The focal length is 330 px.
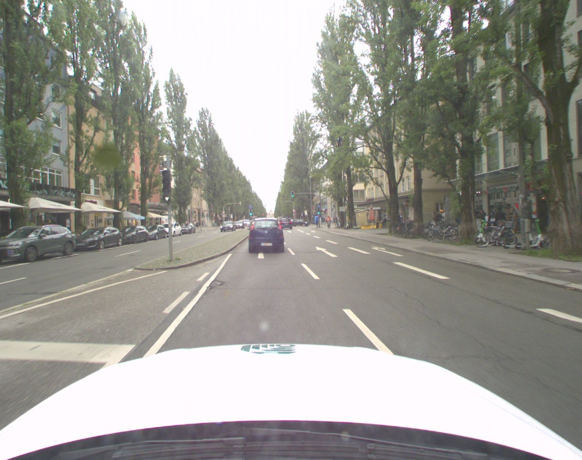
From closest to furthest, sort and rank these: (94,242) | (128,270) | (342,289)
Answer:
(342,289), (128,270), (94,242)

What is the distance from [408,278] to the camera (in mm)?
8567

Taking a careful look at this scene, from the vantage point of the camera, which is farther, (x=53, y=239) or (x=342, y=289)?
(x=53, y=239)

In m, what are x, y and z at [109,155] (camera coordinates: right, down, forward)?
(-16.33, -6.59, 28.32)

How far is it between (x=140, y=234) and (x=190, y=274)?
1983 cm

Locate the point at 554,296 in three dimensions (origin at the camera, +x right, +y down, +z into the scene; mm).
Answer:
(4867, 1215, 6722)

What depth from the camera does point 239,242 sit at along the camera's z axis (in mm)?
20598

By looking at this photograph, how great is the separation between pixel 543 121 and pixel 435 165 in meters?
6.89

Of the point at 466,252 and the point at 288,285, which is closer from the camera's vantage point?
the point at 288,285

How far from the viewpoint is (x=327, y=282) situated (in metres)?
8.13

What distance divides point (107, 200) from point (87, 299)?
133 ft

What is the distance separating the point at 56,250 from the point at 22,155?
8.68 m

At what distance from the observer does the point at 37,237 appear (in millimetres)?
14723

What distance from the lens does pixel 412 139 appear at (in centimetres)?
2041

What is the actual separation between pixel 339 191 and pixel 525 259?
124 ft

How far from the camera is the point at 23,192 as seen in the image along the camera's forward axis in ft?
66.3

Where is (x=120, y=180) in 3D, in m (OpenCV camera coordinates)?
(-18.22, -5.20, 33.90)

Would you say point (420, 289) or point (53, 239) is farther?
point (53, 239)

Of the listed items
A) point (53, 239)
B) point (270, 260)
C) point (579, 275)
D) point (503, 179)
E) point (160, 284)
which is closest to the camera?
point (160, 284)

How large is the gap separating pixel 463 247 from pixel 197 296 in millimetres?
13265

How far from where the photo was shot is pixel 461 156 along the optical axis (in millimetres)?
17659

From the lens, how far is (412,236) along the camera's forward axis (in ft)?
81.2

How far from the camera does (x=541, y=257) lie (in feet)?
39.0
